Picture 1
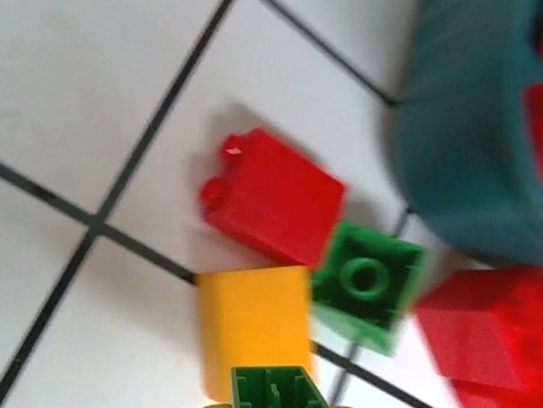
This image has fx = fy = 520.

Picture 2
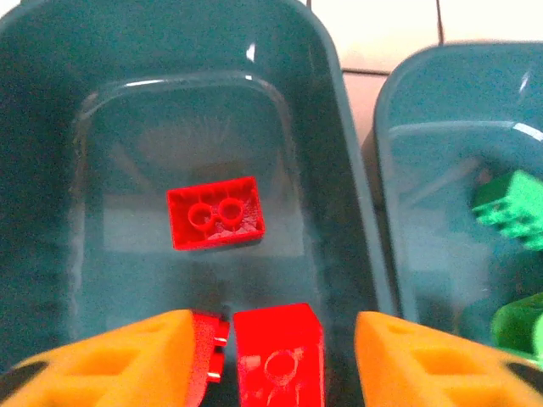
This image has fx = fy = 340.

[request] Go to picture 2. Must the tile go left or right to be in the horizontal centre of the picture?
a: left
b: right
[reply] a
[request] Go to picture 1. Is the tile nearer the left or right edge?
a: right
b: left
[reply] b
